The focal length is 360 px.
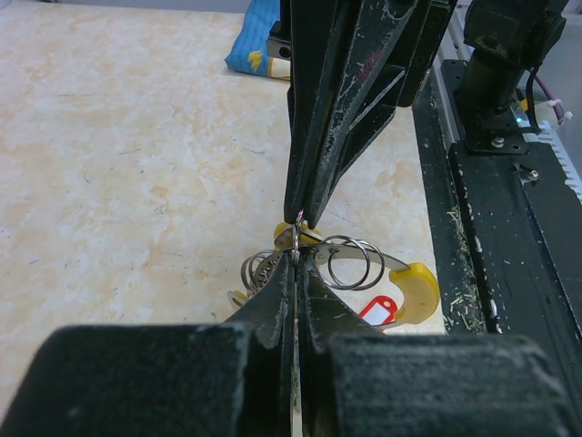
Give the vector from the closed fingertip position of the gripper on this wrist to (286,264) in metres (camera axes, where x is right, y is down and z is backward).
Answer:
(-0.004, -0.002, 0.016)

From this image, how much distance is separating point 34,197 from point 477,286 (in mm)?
446

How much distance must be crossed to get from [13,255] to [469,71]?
0.525 meters

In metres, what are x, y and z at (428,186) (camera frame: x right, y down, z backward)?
(0.150, -0.037, -0.399)

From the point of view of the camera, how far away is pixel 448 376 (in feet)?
0.103

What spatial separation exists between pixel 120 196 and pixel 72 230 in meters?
0.055

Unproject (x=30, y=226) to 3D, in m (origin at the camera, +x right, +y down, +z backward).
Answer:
(-0.257, 0.007, -0.340)

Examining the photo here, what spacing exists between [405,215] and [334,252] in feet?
0.764

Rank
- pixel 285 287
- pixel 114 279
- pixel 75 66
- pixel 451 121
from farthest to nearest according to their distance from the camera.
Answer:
pixel 75 66 → pixel 451 121 → pixel 114 279 → pixel 285 287

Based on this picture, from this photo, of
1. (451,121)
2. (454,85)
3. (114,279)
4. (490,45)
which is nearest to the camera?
(114,279)

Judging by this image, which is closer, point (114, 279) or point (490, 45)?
point (114, 279)

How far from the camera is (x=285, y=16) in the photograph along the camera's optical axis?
0.163 m

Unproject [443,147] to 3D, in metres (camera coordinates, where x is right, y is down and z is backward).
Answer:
(0.184, -0.090, -0.441)

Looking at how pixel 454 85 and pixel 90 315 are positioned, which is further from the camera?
pixel 454 85

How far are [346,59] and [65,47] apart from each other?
0.613 metres

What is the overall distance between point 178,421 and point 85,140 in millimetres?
469

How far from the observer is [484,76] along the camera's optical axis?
16.11 inches

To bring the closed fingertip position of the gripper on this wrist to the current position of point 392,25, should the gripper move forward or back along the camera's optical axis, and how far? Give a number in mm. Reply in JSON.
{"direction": "back", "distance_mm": 39}

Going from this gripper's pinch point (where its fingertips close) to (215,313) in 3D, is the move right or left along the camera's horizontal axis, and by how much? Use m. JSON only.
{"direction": "left", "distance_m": 0.066}

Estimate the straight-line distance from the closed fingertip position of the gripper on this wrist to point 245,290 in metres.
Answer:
0.160

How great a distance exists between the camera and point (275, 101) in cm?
46.7

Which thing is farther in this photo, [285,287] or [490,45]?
[490,45]

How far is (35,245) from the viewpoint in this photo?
32.7cm

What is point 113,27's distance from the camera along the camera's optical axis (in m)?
0.591

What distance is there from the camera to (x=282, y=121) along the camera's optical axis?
1.450 feet

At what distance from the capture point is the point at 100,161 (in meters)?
0.396

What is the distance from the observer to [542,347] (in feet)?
0.898
